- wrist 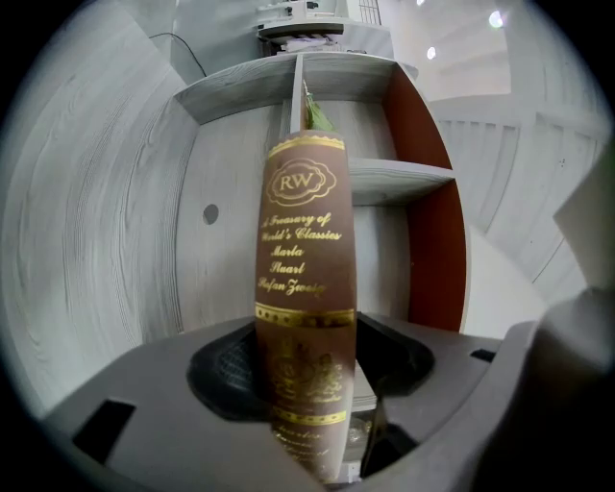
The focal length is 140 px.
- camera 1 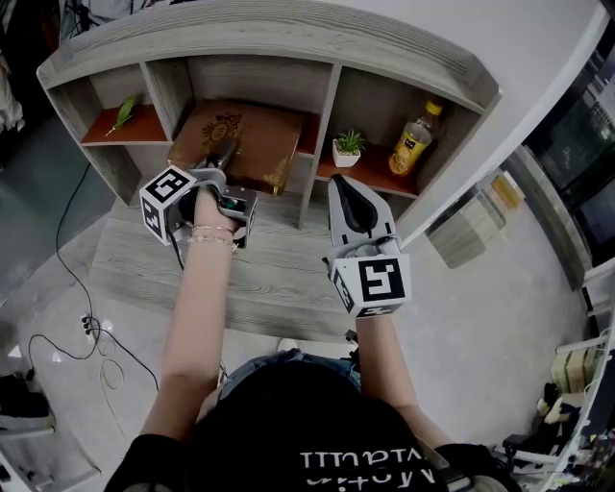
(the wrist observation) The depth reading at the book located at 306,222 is 6.4cm.
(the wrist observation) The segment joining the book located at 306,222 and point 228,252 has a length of 27.7cm.
